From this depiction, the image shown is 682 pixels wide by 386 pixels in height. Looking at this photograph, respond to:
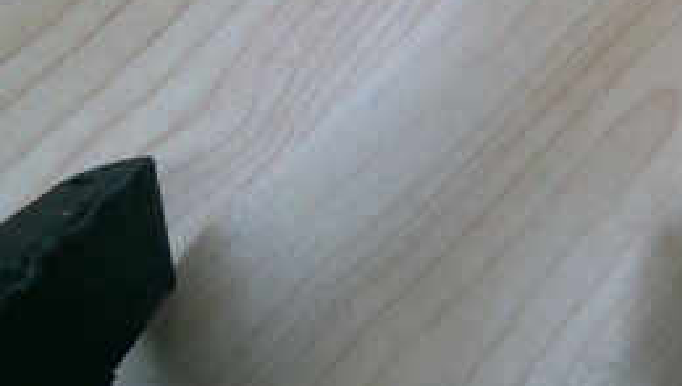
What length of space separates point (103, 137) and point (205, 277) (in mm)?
34

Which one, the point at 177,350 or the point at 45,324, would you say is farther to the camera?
the point at 177,350

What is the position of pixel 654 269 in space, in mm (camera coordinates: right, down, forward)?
(53, 13, 90)

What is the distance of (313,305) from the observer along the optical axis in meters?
0.095

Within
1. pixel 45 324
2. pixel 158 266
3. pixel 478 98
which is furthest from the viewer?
pixel 478 98

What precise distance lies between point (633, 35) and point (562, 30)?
0.047 feet

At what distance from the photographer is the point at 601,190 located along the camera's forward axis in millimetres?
97

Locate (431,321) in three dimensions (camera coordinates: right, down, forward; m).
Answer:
(0.015, 0.021, 0.092)

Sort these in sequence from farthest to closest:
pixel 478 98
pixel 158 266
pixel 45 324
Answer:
pixel 478 98, pixel 158 266, pixel 45 324

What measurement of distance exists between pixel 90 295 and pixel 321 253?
1.52 inches

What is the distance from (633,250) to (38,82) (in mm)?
115

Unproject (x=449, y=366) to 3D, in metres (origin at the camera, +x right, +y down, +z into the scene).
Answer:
(0.017, 0.027, 0.089)

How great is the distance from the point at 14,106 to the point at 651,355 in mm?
123

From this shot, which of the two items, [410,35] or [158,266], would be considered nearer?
[158,266]

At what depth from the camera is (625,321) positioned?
0.288 feet

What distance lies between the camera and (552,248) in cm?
9.4

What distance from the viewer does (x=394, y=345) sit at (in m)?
0.091

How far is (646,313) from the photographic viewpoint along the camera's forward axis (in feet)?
0.289

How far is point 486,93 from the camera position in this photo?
0.349ft

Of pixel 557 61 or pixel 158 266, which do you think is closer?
pixel 158 266

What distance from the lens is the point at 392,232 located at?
0.098 m

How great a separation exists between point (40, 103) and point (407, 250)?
2.97 inches

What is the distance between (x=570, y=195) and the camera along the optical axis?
9.7 cm
